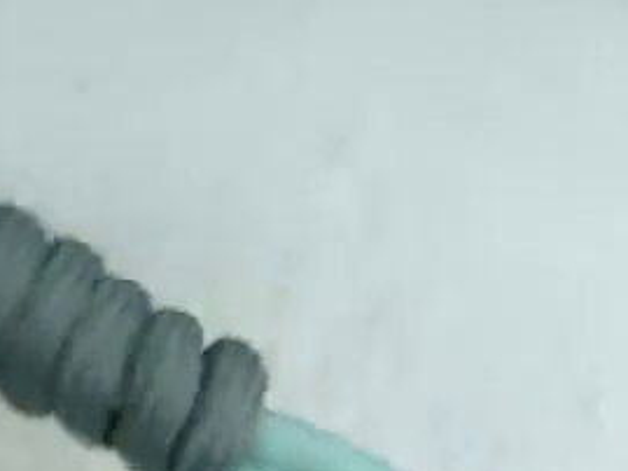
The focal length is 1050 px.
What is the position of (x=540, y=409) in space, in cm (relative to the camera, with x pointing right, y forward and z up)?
(6.8, 31.1, -5.2)

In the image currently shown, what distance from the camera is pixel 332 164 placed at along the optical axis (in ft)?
1.102

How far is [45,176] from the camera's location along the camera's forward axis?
319 mm

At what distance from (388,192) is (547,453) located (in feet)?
0.314

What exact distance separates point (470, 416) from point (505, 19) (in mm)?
145

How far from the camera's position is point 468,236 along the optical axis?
333 millimetres

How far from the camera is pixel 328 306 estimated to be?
0.315 metres

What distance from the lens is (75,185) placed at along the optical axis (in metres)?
0.319

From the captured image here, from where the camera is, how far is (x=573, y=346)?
322 millimetres

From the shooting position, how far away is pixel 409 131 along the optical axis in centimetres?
34.6

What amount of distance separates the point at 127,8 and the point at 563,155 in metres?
0.146

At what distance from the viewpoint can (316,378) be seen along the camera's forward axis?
12.01 inches

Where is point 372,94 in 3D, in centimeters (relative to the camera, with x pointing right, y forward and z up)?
(1.9, 34.9, 4.6)

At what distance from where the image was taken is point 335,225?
327 mm

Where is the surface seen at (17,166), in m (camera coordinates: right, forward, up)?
(-0.084, 0.319, 0.019)

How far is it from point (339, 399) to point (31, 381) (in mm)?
197

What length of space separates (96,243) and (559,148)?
0.500ft

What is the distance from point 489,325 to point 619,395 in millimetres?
47
